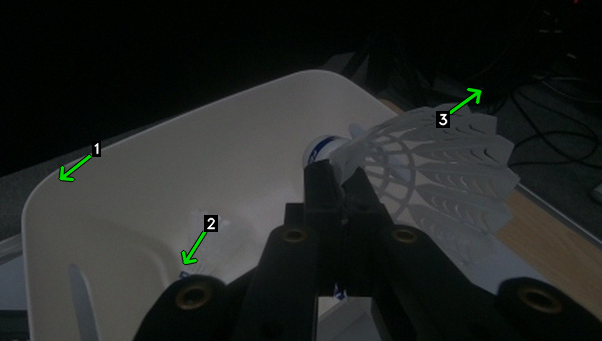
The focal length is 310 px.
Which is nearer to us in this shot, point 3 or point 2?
Point 2.
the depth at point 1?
21.7 centimeters.
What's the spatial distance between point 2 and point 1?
14.9 centimeters.
